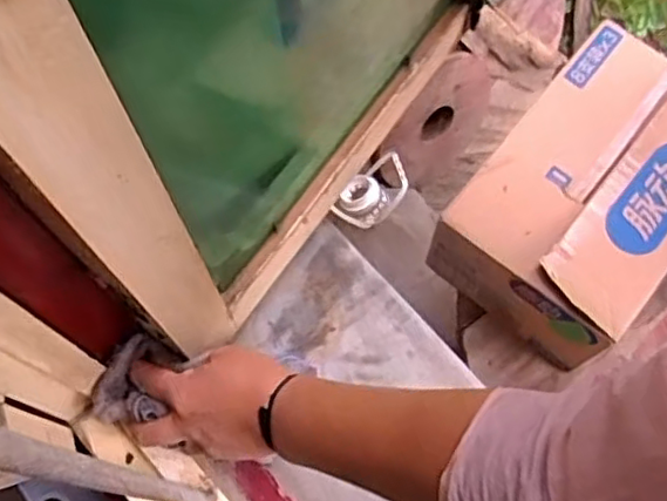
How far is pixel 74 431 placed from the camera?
584 millimetres

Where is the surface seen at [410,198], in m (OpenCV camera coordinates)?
(0.143, -0.095, 1.328)

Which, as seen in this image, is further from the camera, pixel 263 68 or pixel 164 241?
pixel 263 68

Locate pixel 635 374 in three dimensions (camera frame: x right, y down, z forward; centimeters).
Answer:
(13.9, 5.7, 32.1)

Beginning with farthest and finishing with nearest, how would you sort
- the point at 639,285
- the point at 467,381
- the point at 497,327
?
the point at 497,327
the point at 639,285
the point at 467,381

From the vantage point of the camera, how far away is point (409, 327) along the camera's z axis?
2.153 feet

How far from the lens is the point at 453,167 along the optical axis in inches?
61.92

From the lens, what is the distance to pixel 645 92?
39.31 inches

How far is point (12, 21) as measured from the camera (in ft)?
0.775

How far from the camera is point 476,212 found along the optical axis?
93.1cm

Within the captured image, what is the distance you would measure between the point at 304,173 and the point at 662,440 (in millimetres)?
385

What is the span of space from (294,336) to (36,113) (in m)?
0.413

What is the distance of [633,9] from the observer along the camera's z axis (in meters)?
2.019

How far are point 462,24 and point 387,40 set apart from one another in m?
0.469

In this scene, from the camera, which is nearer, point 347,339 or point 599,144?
point 347,339

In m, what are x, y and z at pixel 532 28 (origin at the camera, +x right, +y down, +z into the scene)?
(0.399, -0.443, 1.444)

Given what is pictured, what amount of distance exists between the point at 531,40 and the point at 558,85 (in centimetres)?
48.6

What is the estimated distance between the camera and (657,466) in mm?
278

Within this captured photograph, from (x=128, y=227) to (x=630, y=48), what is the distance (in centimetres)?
88.2

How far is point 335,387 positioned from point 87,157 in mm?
220

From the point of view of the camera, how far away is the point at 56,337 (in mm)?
460

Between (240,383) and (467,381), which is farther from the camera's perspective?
(467,381)

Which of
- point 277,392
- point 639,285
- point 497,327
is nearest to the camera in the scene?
point 277,392
